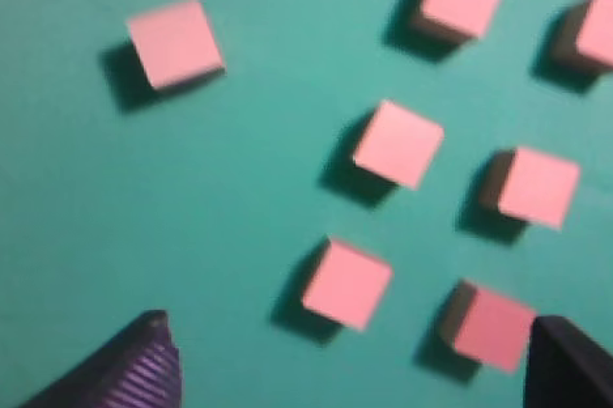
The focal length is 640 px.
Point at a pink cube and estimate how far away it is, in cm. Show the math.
Location: (174, 41)
Edge pixels: (139, 56), (212, 31)
Apparent span = √((212 − 139)² + (56 − 31)²) = 77 px
Actual span ≈ 3.5 cm
Depth = focal length × actual span ÷ apparent span = 640 × 3.5 ÷ 77 = 29.1 cm
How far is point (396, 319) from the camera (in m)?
0.357
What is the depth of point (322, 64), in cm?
34.3
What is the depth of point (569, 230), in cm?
37.1
